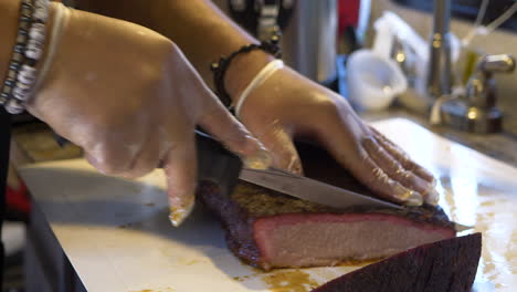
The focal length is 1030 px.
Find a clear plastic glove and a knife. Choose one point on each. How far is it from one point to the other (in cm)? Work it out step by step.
Clear plastic glove: pixel (134, 104), depth ~ 65.2 cm
Knife: pixel (277, 179), depth ~ 76.7 cm
Difference across the image ~ 10.7 cm
Depth difference = 76.7 - 65.2 = 11.5 cm
Straight-line distance = sqrt(difference across the image**2 + depth difference**2) = sqrt(10.7**2 + 11.5**2) = 15.7 cm
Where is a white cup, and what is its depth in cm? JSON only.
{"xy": [373, 80], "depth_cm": 116.9}
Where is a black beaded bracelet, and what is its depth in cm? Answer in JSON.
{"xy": [228, 61], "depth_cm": 85.9}
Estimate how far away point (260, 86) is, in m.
0.84
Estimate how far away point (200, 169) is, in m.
0.71
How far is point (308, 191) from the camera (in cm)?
77.5
